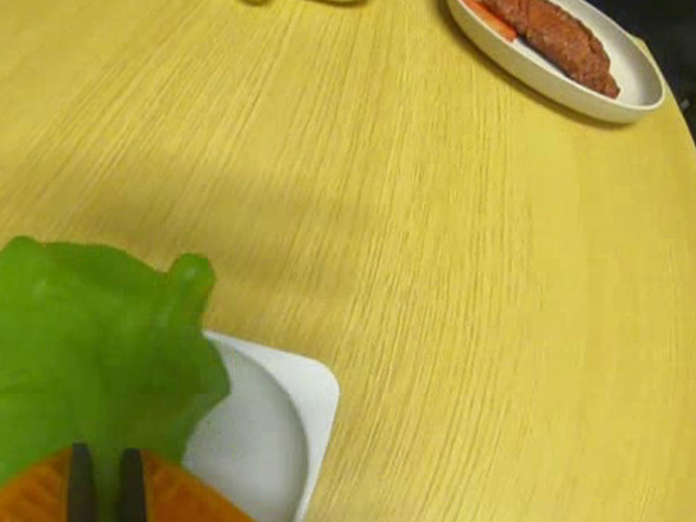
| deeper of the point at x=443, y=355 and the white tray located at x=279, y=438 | the point at x=443, y=355 |
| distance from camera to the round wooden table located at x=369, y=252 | 25.5 cm |
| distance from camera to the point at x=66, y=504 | 10.5 cm |
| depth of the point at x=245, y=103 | 28.9 cm |
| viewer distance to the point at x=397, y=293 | 24.8 cm |
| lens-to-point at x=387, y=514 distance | 19.7 cm |
